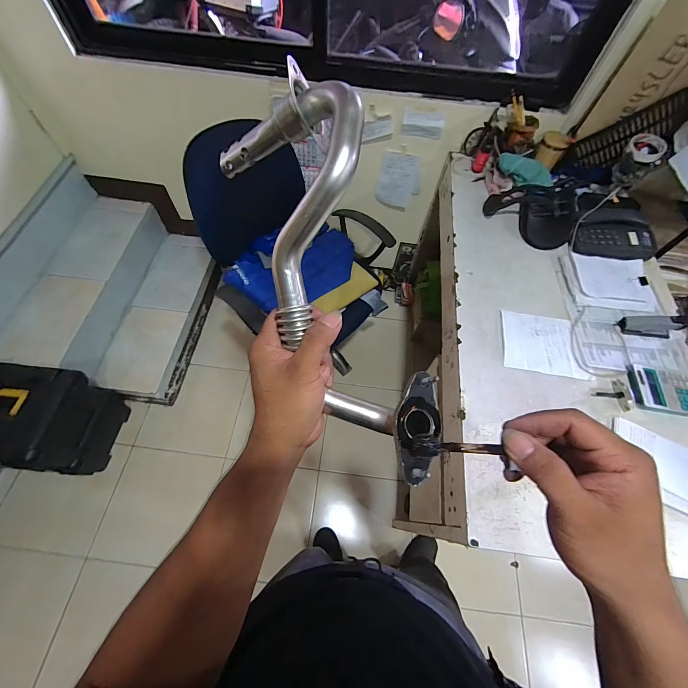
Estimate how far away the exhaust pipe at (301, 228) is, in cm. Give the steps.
Endpoints: (298, 68), (407, 483)
Actual size ≈ 38.1 cm
Size in pixels = √((407 − 298)² + (483 − 68)²) = 429 px
Focal length ≈ 320 px
Distance = focal length × actual size / size in pixels = 320 × 38.1 / 429 = 28.4 cm
